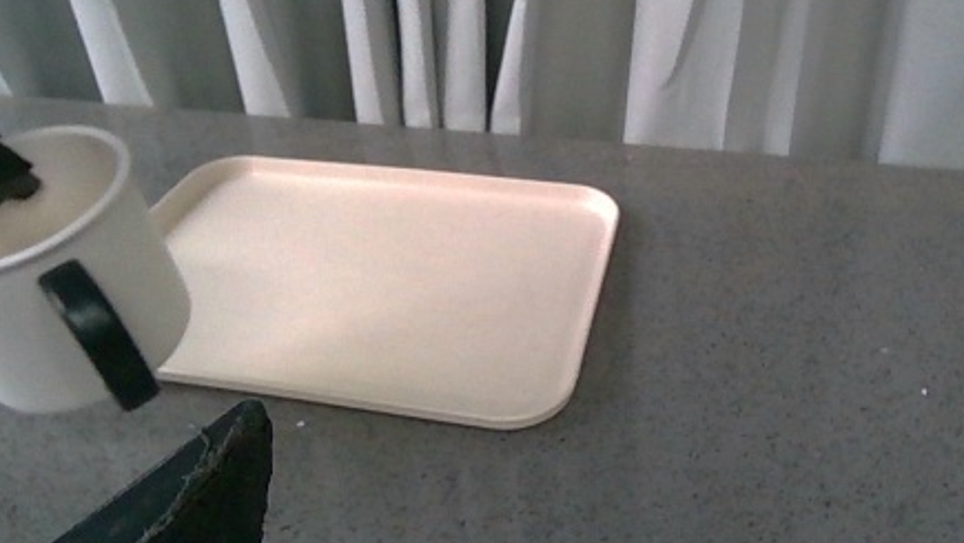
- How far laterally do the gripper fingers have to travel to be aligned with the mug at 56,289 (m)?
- Left 0.195 metres.
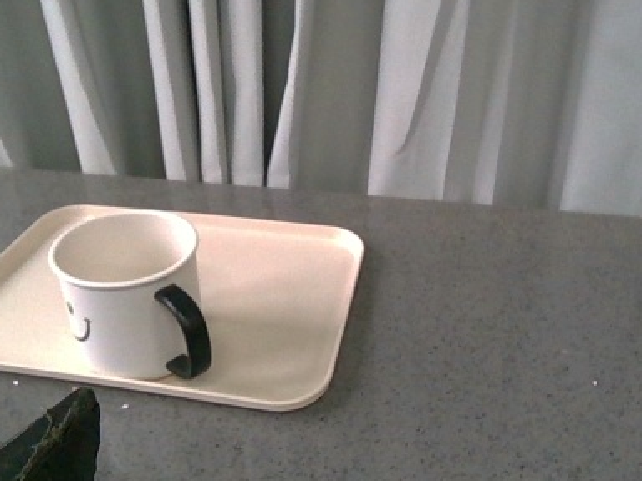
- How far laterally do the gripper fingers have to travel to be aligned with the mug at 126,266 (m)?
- Left 0.151 metres.
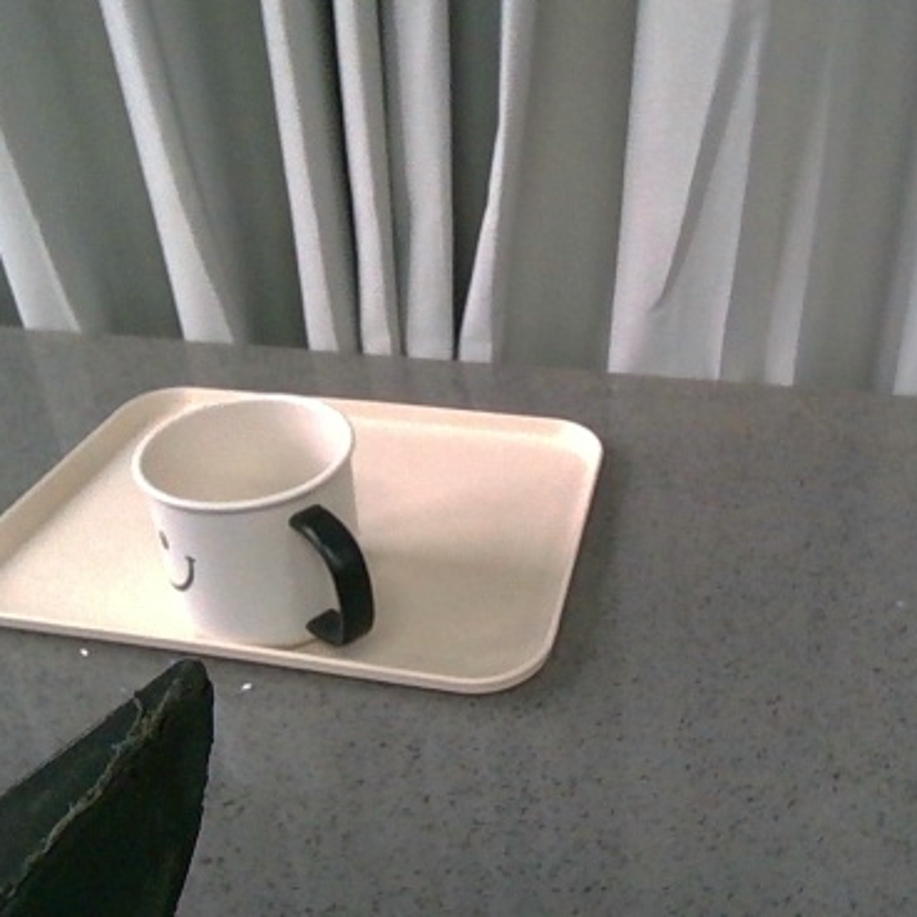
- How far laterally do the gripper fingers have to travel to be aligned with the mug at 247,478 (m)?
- Left 0.153 metres.
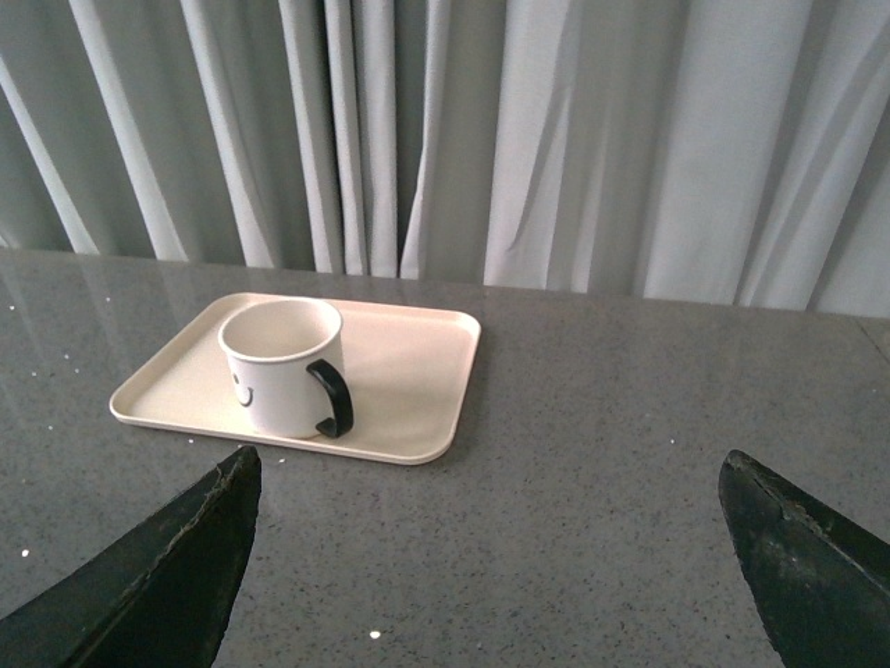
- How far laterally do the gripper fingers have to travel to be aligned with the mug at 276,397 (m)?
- Left 0.138 metres.
